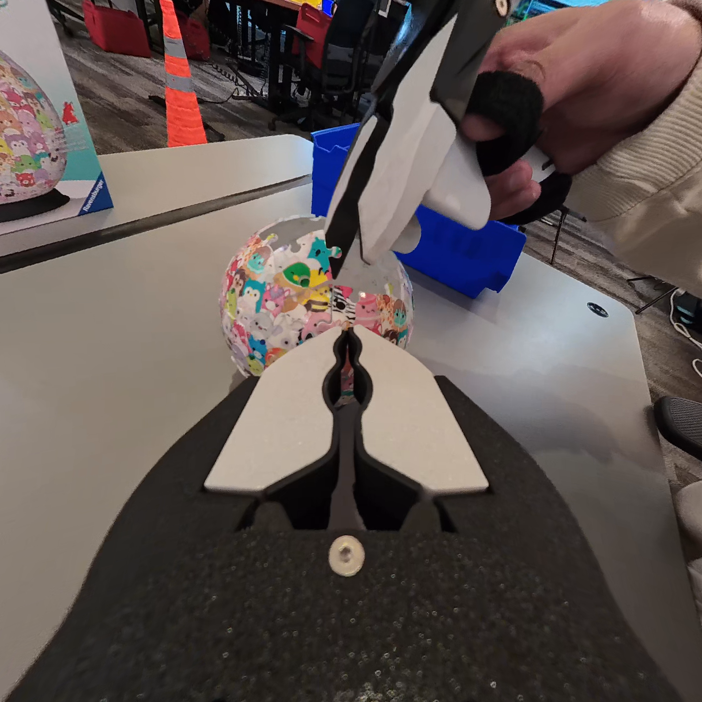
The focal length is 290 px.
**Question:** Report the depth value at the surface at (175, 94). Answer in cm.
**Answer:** Close to 138.4 cm.

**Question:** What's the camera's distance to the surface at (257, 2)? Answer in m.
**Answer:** Roughly 2.279 m.

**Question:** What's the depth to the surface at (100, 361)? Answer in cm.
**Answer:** Approximately 21.6 cm.

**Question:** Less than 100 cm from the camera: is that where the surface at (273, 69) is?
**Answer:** no

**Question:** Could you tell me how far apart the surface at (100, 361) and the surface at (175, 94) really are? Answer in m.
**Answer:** I get 1.803 m.

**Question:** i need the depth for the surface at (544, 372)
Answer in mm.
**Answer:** Somewhere near 340 mm.

